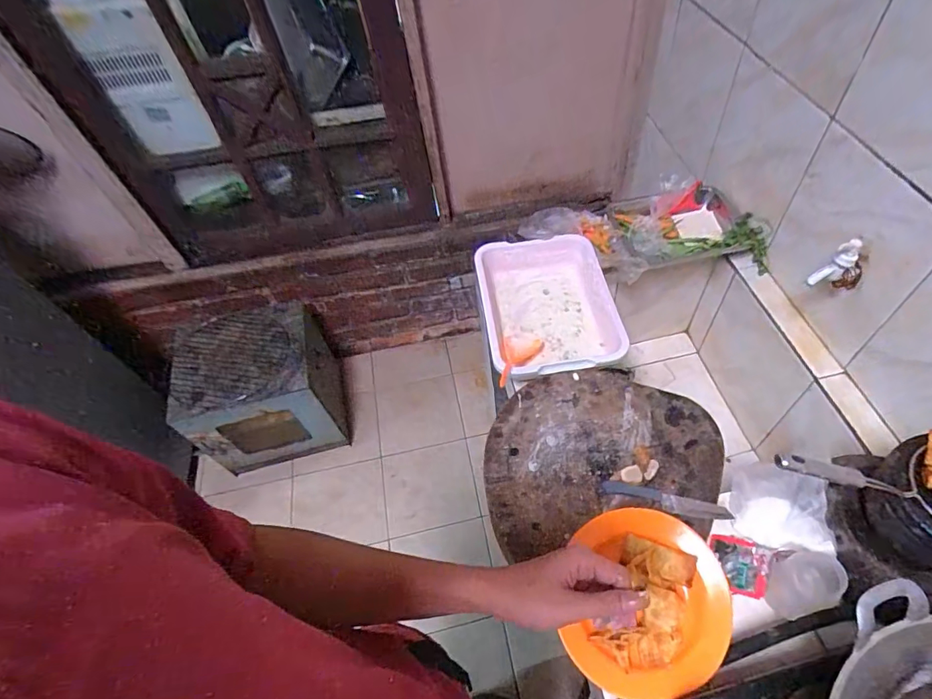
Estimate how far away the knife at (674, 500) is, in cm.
67.7
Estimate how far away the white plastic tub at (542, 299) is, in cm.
91.8
